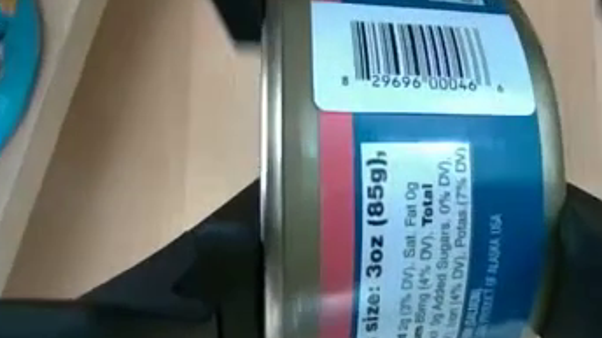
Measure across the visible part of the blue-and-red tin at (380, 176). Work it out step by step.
Physical size ~ 4.2 cm
Edges: (261, 176), (562, 176)
Size in the image = 562 - 261 = 301 px
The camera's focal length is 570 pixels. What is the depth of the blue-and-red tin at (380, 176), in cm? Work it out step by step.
Depth = focal length * physical size / size in the image = 570 * 4.2 / 301 = 8.0 cm
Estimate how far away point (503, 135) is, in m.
0.078
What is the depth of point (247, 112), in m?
0.199
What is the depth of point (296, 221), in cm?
7.2
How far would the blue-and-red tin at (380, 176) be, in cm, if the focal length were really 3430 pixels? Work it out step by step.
Depth = focal length * physical size / size in the image = 3430 * 4.2 / 301 = 47.9 cm
